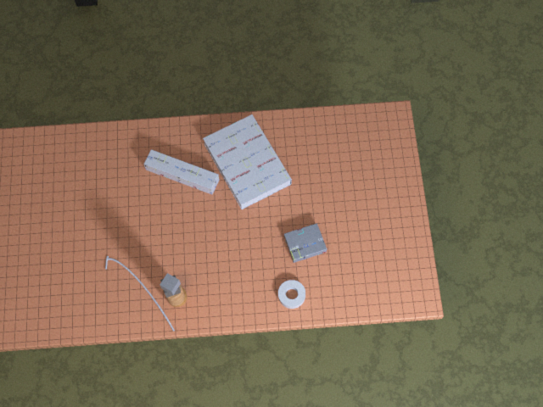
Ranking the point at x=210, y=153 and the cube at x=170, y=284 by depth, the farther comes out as the point at x=210, y=153.
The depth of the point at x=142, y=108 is 322 centimeters.
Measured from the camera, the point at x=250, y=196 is 210 centimeters away.
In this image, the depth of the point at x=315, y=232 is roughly 207 centimeters.
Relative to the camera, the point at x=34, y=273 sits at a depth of 207 centimeters.
